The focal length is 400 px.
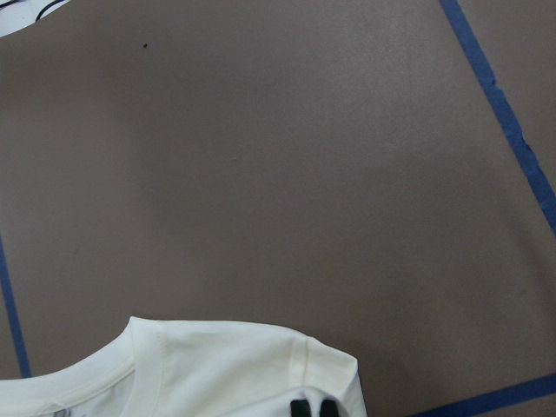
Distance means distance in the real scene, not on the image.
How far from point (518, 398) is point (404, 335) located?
0.230ft

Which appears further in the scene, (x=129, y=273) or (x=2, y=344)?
(x=2, y=344)

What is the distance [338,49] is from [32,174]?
27.4 centimetres

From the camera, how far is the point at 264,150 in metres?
0.291

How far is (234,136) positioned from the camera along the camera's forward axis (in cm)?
29.9

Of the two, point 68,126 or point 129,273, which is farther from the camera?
point 68,126

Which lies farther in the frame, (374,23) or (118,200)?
(118,200)

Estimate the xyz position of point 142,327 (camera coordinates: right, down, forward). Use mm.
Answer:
(-101, 89, 297)

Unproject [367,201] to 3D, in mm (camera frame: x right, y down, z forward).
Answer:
(59, -4, 267)

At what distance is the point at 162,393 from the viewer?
28.8 centimetres

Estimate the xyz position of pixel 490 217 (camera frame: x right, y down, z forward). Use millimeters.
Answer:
(129, 6, 246)

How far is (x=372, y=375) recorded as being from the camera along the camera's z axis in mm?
254

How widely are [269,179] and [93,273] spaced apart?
0.161 meters

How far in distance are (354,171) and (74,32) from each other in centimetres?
27.5

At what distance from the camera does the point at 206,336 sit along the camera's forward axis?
0.284m

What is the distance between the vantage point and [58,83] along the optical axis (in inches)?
13.73

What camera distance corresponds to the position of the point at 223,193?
296mm

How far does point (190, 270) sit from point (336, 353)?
0.390ft

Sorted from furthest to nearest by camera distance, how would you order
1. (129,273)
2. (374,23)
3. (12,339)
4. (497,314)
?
(12,339) → (129,273) → (374,23) → (497,314)

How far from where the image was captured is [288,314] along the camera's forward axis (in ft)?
0.896

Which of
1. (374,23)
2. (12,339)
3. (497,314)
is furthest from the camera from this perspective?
(12,339)

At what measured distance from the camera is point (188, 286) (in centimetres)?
29.5
